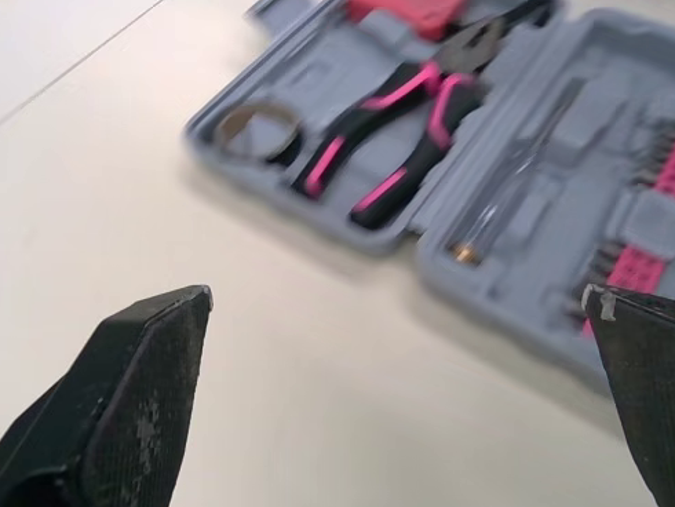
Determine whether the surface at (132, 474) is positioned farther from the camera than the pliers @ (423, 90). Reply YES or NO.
NO.
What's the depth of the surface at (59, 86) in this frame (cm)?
32 centimeters.
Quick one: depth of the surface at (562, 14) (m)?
0.29 meters.
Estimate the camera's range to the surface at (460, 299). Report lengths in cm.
21 centimeters.
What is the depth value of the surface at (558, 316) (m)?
0.21 meters.
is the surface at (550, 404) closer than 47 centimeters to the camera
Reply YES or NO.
YES.
